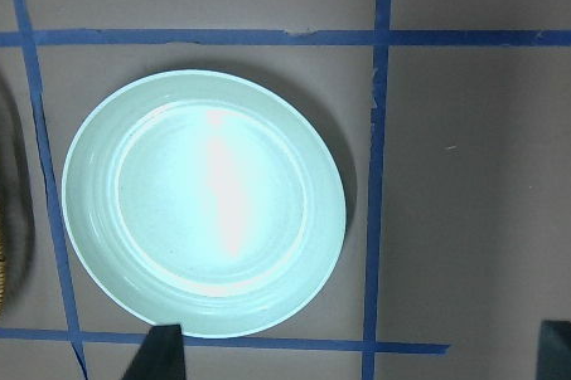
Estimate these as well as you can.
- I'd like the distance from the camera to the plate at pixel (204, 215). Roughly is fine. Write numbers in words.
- Forty-two centimetres
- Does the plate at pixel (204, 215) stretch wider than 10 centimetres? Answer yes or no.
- Yes
